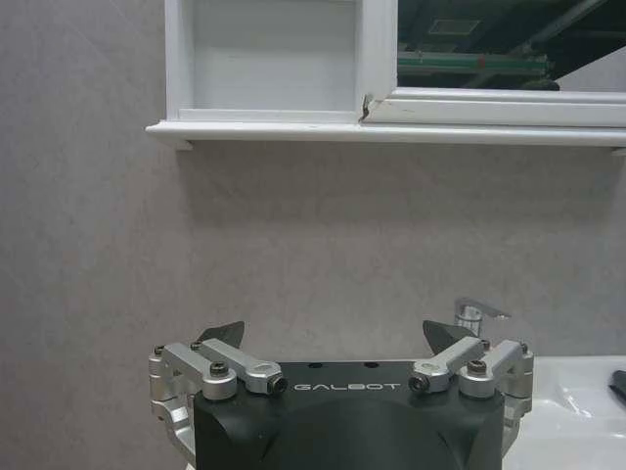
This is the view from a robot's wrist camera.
Along the viewing direction, how far away is the spot at (268, 246)?
24.9 inches

Identify the one closer to the camera: the spot at (386, 139) or the spot at (548, 165).
The spot at (386, 139)

In this photo, does the spot at (428, 121) lie less than 10 inches from the point the shot was taken from?
No

What's the z-distance of the spot at (476, 23) from the camera?
22.6 inches

The spot at (330, 19) — depth?
24.3 inches

Distance of the spot at (551, 122) from the lens?
21.3 inches

What's the spatial distance between the spot at (476, 23) and the spot at (268, 246)?
18.5 inches

